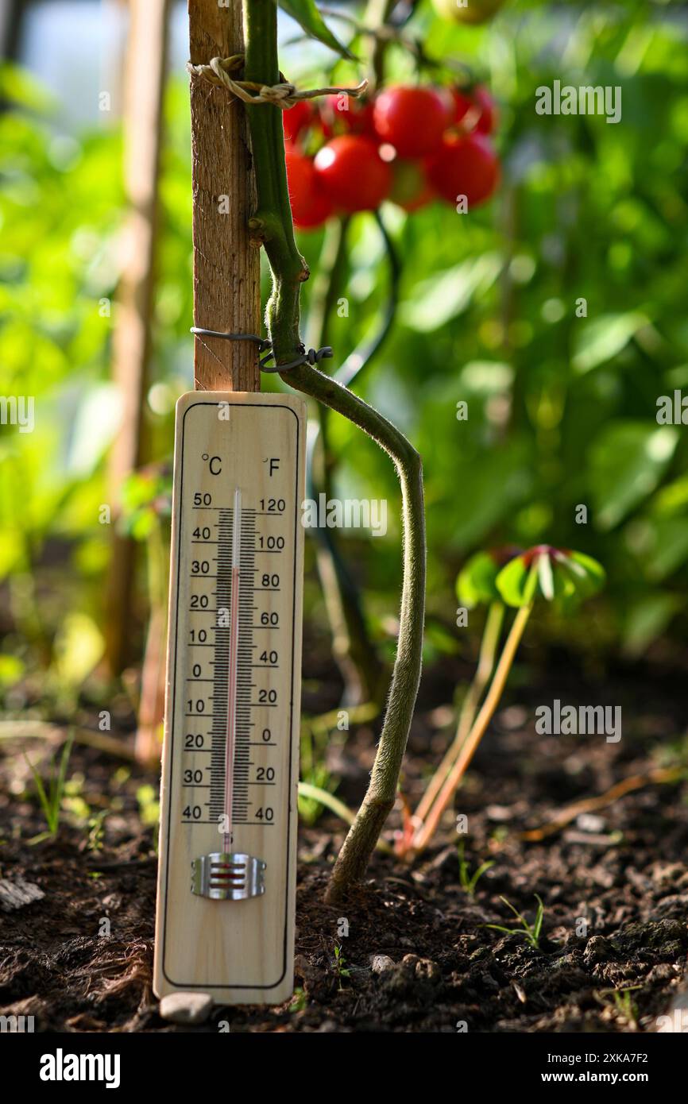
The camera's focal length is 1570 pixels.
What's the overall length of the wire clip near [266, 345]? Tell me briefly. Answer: Around 46 millimetres long.
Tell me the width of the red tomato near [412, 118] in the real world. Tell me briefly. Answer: About 32 millimetres across.
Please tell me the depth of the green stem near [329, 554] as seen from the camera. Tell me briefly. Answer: 709 millimetres, roughly.
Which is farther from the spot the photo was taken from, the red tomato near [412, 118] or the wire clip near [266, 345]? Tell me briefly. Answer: The red tomato.
